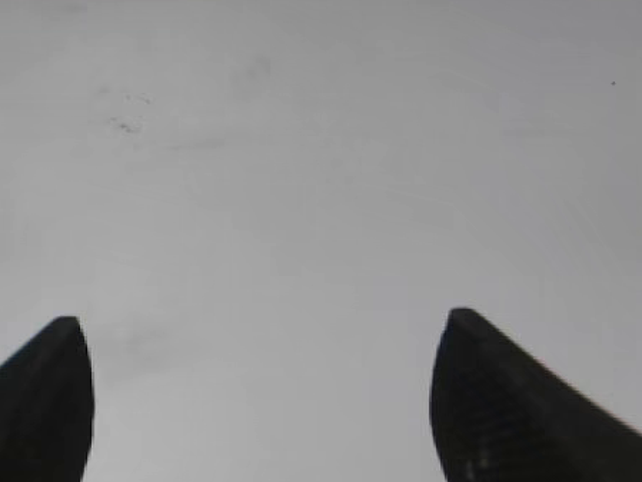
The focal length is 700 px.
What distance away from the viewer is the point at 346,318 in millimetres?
373

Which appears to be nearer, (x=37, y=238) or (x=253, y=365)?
(x=253, y=365)

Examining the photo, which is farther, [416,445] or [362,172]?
[362,172]

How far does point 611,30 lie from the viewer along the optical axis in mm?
536

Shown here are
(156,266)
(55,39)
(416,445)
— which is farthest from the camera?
(55,39)

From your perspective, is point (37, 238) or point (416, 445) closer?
point (416, 445)

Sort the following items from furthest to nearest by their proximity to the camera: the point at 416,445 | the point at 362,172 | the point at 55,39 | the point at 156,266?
the point at 55,39 > the point at 362,172 > the point at 156,266 > the point at 416,445

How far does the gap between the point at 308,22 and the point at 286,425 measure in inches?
12.50

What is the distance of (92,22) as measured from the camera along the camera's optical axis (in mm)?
516

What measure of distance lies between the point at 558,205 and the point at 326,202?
0.137 meters

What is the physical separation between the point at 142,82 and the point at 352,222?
0.607 ft

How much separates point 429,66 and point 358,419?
27.2cm

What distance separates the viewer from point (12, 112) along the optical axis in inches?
17.87

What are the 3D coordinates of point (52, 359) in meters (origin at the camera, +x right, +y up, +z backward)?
(-0.038, -0.017, -0.098)

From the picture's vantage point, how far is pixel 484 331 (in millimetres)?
114

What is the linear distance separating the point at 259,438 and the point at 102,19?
34.8 centimetres

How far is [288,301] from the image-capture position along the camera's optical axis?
377mm

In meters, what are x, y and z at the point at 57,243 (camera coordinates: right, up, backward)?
(-0.149, -0.002, -0.391)

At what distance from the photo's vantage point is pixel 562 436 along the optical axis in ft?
0.276

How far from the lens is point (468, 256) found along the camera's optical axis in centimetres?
40.2

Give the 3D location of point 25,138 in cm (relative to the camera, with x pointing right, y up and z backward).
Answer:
(-19.0, 6.6, -44.0)

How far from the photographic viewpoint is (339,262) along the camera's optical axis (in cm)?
39.5

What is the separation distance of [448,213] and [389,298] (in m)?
0.072
